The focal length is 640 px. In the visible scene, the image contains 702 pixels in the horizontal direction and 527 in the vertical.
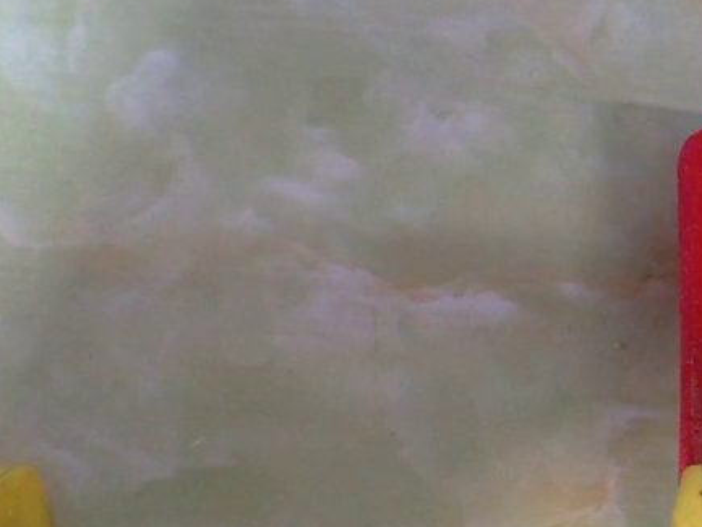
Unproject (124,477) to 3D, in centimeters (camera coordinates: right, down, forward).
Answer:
(-3.5, 3.3, 9.7)

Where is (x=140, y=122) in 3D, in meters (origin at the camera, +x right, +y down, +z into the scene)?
(-0.034, -0.023, 0.103)

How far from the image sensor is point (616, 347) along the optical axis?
112mm

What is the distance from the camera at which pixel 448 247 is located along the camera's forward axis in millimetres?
109

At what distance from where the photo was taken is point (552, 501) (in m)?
0.107

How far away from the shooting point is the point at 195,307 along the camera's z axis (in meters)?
0.101

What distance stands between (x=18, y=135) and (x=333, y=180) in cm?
5.1

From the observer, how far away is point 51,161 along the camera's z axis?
0.329 ft

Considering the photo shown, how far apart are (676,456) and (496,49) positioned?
0.078m

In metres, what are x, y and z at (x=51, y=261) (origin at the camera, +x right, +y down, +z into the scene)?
(-0.047, 0.000, 0.099)

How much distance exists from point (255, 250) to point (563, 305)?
5.4cm

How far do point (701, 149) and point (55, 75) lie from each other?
107 millimetres

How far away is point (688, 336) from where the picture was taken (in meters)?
0.101

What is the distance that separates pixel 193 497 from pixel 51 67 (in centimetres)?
7.2

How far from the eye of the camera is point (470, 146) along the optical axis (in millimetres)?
111

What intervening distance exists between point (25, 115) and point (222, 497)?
0.068m

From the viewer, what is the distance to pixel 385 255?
107mm

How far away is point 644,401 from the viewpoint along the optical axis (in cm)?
11.1
